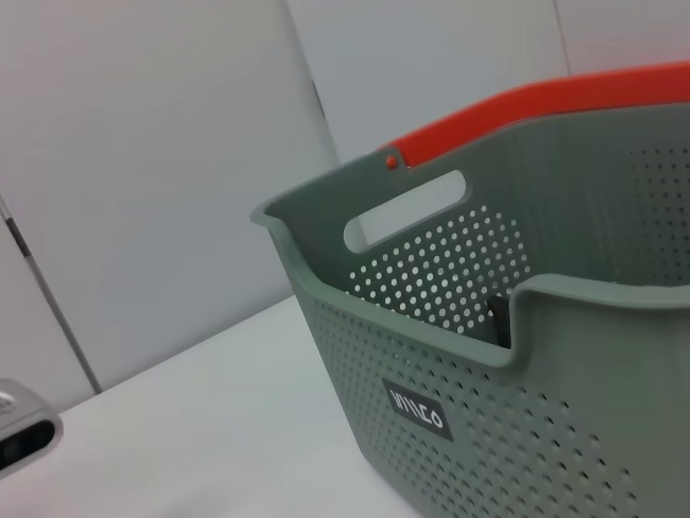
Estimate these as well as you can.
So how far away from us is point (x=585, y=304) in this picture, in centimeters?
22.1 centimeters

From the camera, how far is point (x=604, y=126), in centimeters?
52.0 centimeters

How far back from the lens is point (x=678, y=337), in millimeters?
207 millimeters

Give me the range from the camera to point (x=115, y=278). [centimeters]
83.9 centimeters

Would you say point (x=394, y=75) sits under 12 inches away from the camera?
nope

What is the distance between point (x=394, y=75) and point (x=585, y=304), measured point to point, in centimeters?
56.7 centimeters

